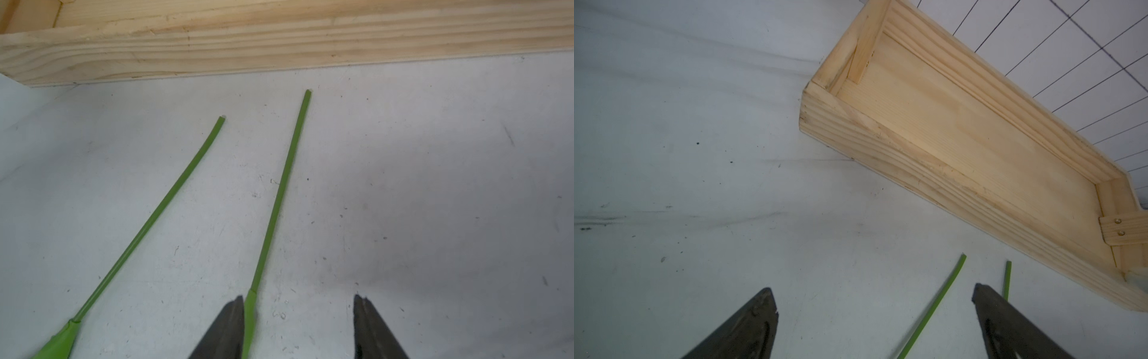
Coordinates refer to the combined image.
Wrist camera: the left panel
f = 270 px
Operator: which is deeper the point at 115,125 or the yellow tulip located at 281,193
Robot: The point at 115,125
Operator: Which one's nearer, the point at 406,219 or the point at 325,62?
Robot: The point at 406,219
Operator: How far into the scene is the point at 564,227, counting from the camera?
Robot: 15.8 cm
